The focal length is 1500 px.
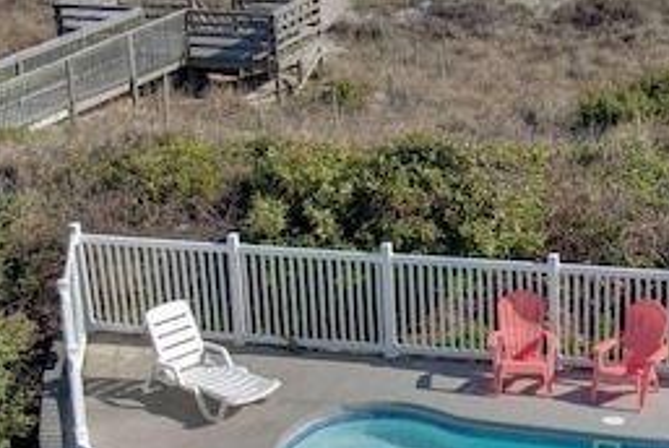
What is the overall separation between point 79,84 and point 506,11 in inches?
515

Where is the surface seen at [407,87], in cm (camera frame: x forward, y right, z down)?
(2641, 128, -237)

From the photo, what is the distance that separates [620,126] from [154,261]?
25.1 ft

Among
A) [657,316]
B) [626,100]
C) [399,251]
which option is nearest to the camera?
[657,316]

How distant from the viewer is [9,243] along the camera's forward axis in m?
15.2

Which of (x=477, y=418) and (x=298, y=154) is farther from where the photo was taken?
(x=298, y=154)

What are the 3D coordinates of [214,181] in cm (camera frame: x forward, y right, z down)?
(1642, -126, -45)

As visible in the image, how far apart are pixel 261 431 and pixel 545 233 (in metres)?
3.95

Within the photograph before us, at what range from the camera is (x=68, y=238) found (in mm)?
14578

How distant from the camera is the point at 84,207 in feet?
53.2

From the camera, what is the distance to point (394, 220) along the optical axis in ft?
49.1

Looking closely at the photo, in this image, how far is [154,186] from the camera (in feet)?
53.2

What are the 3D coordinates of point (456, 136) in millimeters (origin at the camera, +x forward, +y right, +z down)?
(19290, 1566, -1116)

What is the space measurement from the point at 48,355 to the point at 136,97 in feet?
33.6

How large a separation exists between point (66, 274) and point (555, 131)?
8.71 metres

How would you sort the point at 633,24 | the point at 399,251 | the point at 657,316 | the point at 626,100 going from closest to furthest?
the point at 657,316, the point at 399,251, the point at 626,100, the point at 633,24

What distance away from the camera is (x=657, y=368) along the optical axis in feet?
42.1

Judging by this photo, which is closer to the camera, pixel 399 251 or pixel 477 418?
pixel 477 418

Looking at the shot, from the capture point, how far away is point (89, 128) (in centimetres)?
2001

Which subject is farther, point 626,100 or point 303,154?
point 626,100

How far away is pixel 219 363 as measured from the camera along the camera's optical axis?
45.0 ft

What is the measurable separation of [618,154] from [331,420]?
544 centimetres

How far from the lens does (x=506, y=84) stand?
26.6 m
